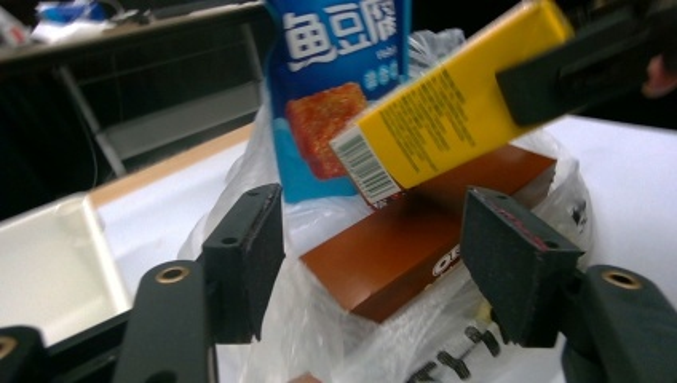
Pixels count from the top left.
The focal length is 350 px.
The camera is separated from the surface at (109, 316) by 241mm.
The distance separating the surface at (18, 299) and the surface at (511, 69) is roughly 308mm.
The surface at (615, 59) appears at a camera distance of 106mm.
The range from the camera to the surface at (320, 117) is 276mm.
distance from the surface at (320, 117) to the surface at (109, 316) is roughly 211mm
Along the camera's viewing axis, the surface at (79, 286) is 242mm out.
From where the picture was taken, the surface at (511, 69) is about 119mm away.
